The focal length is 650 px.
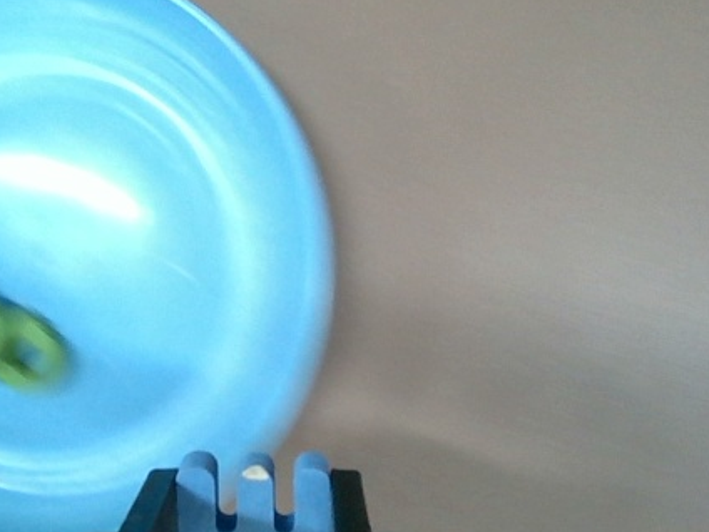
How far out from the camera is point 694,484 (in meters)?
0.25

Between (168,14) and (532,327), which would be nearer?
(168,14)

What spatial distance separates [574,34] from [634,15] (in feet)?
0.07

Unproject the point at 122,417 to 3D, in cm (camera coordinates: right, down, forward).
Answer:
(-8.2, 5.3, 22.0)

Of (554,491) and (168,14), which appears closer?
(168,14)

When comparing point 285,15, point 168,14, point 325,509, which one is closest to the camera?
point 325,509

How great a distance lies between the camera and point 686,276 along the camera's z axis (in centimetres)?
24.4

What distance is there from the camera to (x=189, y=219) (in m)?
0.22

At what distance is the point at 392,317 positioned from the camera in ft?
0.77

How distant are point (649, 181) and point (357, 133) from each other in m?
0.11

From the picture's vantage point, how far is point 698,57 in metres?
0.24

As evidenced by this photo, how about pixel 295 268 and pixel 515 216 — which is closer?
pixel 295 268

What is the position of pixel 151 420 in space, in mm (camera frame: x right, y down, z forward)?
(-72, 54, 221)

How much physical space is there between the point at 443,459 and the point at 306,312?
0.08 m

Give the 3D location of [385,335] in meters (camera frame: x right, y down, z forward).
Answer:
(0.011, 0.025, 0.234)

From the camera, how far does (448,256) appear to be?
0.773 feet

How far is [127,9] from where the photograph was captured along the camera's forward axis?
8.12 inches

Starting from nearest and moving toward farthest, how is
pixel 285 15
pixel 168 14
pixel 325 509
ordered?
pixel 325 509, pixel 168 14, pixel 285 15

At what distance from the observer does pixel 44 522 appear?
0.686 ft

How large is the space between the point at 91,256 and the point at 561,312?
0.553 feet

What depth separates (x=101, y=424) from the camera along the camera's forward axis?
22.0 cm

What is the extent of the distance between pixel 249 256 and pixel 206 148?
4.0 centimetres

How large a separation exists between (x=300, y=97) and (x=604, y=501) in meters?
0.18
